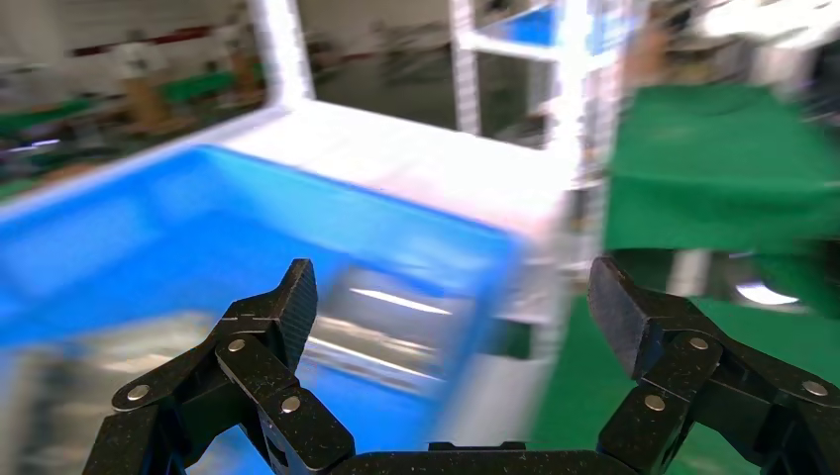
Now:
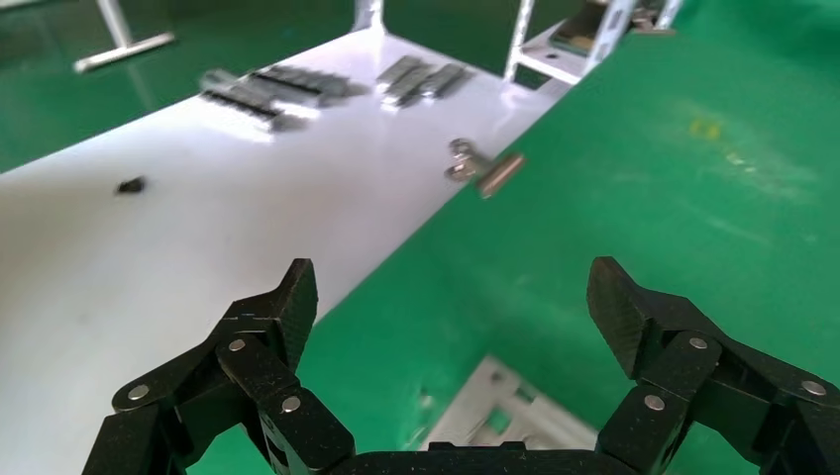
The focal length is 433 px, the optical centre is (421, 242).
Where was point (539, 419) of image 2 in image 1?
out of view
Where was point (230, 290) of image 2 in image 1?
out of view
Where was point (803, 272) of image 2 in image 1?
out of view
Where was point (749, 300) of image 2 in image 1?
out of view
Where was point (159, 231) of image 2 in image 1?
out of view
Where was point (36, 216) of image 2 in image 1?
out of view
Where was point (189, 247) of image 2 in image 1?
out of view
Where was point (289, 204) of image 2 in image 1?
out of view
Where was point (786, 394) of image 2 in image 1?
on the gripper
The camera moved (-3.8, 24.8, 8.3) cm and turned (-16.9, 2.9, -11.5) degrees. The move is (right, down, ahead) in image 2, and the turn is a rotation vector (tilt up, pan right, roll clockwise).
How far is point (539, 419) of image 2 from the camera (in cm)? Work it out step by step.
Same point in image 1: out of view, so can't triangulate
Depth ≈ 24.4 cm
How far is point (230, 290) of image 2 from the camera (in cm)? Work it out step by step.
Same point in image 1: out of view, so can't triangulate
Depth ≈ 36.0 cm
